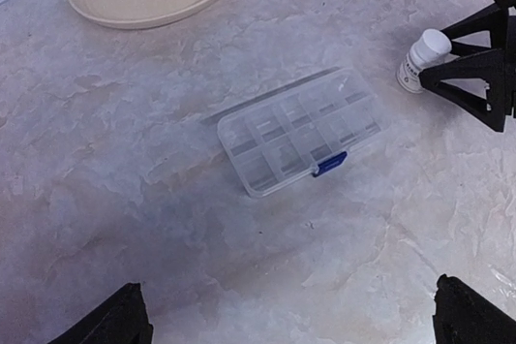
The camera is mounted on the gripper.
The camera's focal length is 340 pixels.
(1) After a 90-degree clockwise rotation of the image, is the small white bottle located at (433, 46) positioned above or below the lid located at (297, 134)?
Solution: Below
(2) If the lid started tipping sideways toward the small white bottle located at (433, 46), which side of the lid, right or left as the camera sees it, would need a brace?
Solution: Right
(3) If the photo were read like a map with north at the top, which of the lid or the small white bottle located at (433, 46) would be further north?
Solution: The small white bottle
